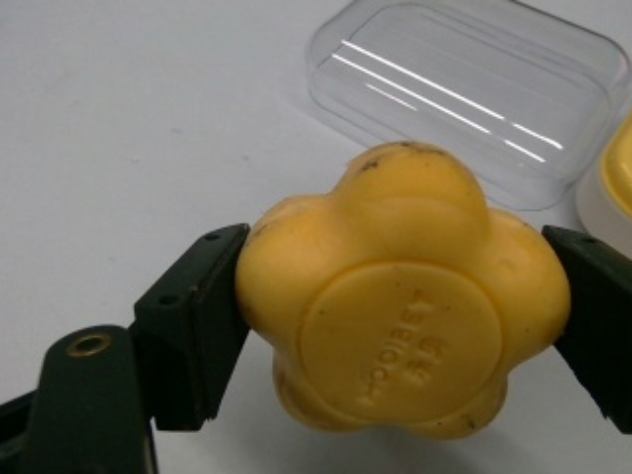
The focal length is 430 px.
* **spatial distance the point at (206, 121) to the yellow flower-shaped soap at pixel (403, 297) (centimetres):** 15.8
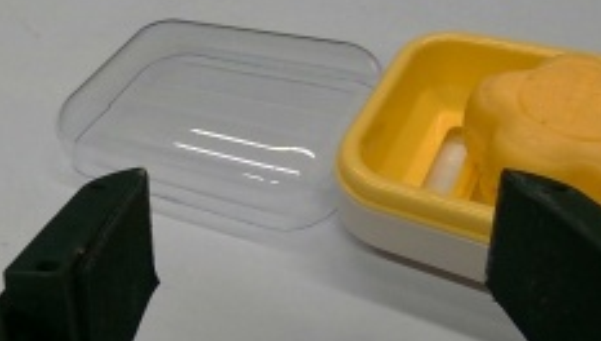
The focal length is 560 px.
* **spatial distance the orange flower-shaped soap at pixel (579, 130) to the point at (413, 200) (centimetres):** 5.1
